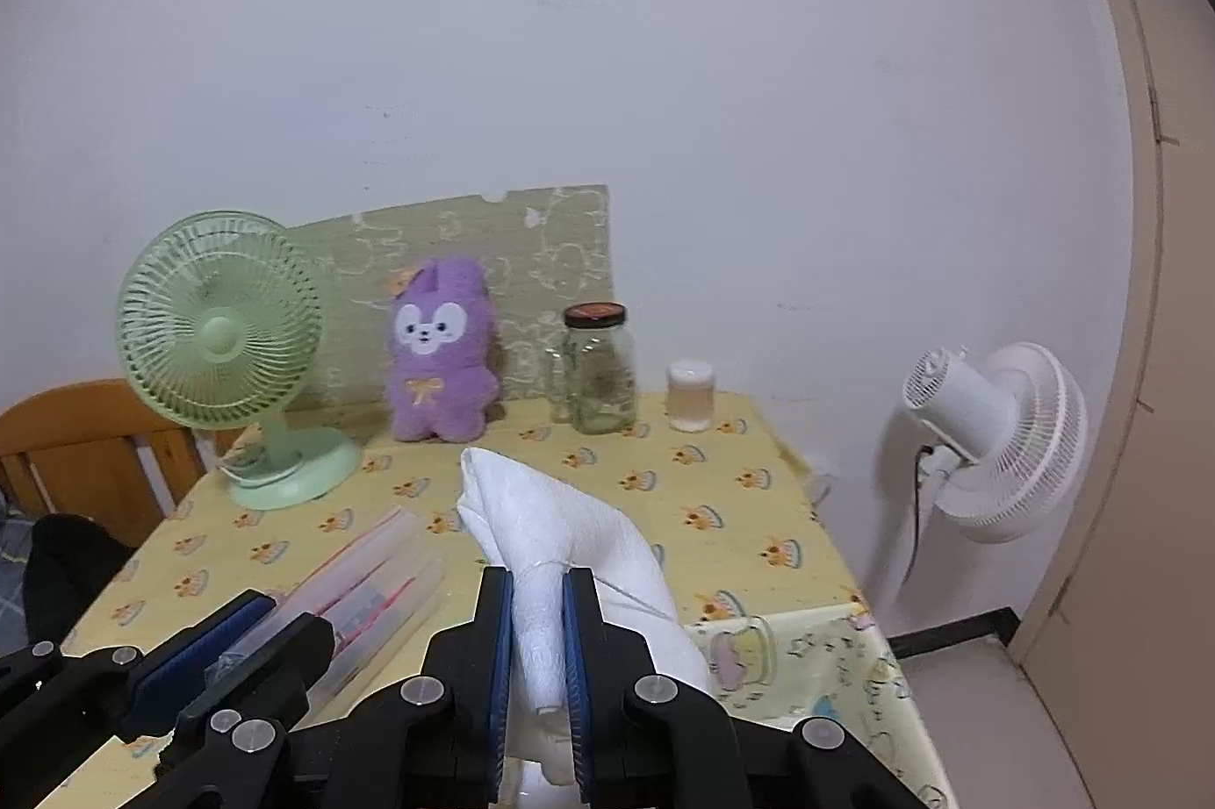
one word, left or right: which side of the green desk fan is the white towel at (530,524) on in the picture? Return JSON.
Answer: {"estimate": "right"}
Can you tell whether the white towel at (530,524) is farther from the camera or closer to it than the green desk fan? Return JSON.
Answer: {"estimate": "closer"}
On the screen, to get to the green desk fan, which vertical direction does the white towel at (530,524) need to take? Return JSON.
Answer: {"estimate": "up"}
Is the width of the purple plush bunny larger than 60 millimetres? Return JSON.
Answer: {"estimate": true}
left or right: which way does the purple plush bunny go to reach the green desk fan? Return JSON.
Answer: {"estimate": "left"}
